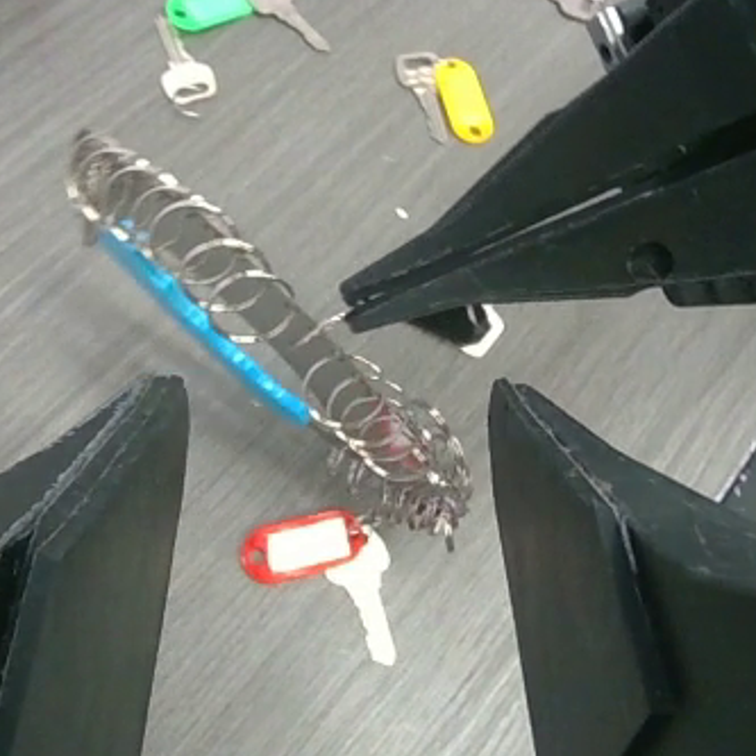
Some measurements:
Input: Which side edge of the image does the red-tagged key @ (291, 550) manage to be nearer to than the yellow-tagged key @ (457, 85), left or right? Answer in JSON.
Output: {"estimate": "left"}
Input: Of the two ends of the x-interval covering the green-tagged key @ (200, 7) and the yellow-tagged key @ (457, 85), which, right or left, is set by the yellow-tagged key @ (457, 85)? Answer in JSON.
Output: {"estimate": "right"}
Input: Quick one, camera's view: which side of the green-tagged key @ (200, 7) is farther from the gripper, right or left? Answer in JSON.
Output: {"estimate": "left"}
